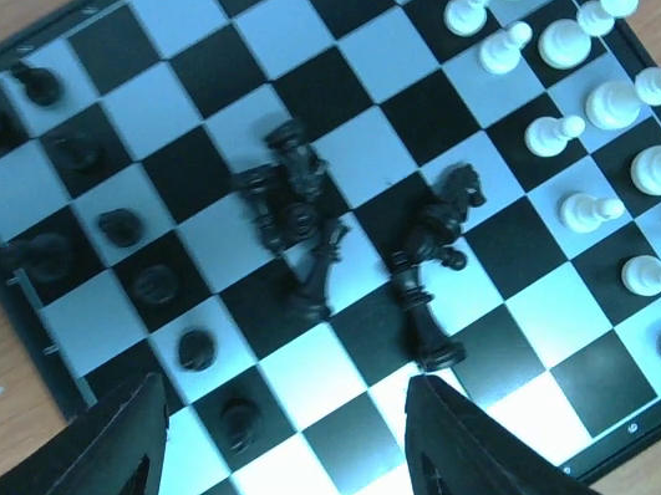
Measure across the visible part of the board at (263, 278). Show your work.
Physical span ≈ 28.0 cm
Edge pixels: (54, 396), (651, 60)
Span in pixels = √((651 - 54)² + (396 - 60)²) = 685 px
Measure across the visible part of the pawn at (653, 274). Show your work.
Physical span ≈ 1.5 cm
Edge pixels: (653, 256), (653, 295)
Span in pixels = 295 - 256 = 39 px
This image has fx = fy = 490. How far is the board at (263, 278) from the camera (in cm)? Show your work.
Depth = focal length × physical span / span in pixels = 490 × 28.0 / 685 = 20.0 cm
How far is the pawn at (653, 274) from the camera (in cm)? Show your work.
Depth = focal length × physical span / span in pixels = 490 × 1.5 / 39 = 18.8 cm
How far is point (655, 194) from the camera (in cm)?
19.3
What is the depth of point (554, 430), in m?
0.189
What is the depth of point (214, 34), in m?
0.204
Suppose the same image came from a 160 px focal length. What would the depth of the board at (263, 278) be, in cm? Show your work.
Depth = focal length × physical span / span in pixels = 160 × 28.0 / 685 = 6.5 cm
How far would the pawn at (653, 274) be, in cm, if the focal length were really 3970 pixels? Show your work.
Depth = focal length × physical span / span in pixels = 3970 × 1.5 / 39 = 152.7 cm
